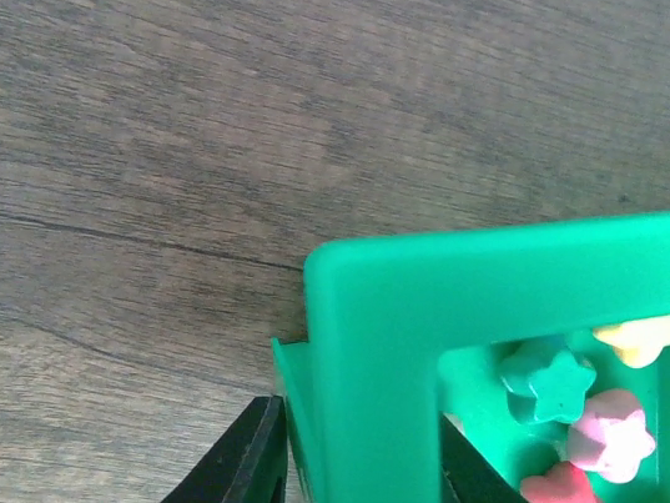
Query: Next, the distance between the surface at <191, 122> and the surface at <112, 452>.
Result: 3.1 inches.
Query: i need the depth for the surface at <134, 28>
Result: 4.2 inches.
Query: Need depth of the surface at <191, 122> from the camera.
Result: 4.4 inches.
Query: Check whether the distance from the camera to the surface at <4, 219> is below 3 inches. Yes or no?
Result: No.
Query: Tell me the distance from the viewpoint to the surface at <423, 140>.
Result: 4.8 inches.
Query: Compute the depth of the surface at <107, 231> in camera coordinates.
Result: 4.3 inches.
